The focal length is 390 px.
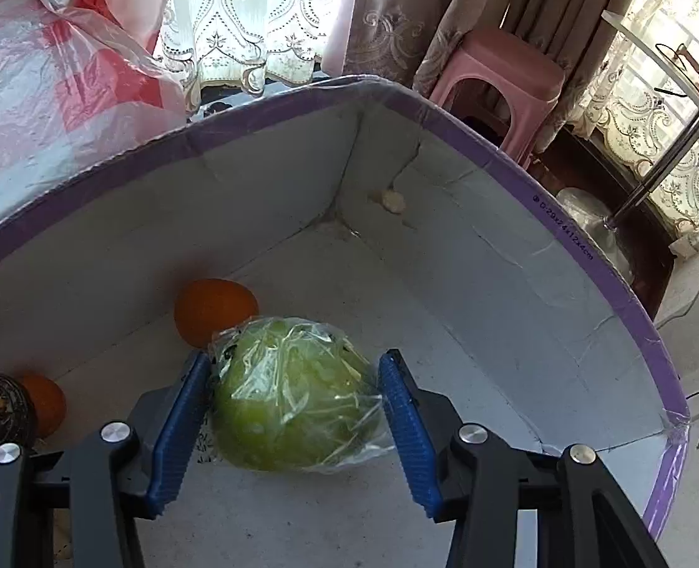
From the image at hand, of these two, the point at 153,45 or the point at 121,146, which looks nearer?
the point at 121,146

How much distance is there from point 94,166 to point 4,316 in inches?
3.16

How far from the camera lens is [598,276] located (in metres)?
0.152

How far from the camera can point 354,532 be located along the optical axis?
17.6 cm

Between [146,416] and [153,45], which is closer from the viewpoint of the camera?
[146,416]

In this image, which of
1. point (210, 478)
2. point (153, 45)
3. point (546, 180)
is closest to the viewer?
point (210, 478)

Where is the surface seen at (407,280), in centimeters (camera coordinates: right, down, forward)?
(3.8, -0.2, 25.0)

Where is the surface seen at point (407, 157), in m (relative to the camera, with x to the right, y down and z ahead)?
(0.032, -0.066, 0.195)

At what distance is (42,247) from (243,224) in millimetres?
109

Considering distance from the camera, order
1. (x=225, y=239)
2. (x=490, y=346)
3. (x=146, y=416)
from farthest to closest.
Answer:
(x=490, y=346) → (x=225, y=239) → (x=146, y=416)

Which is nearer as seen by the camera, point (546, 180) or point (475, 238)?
point (475, 238)

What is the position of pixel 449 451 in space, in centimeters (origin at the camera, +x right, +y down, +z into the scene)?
(2.3, 3.6, 7.6)

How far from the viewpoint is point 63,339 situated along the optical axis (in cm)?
15.6

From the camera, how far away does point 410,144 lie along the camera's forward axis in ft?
0.614

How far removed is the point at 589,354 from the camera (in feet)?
0.557

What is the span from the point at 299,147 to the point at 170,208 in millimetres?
70

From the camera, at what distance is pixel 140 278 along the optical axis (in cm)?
17.2

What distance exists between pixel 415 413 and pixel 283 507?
130mm

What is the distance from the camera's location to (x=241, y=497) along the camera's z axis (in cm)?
17.2

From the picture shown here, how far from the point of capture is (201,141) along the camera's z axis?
137mm

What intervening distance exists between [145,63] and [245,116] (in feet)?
0.257

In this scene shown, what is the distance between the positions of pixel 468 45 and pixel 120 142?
91.7 centimetres

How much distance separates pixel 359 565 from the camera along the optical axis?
0.549ft
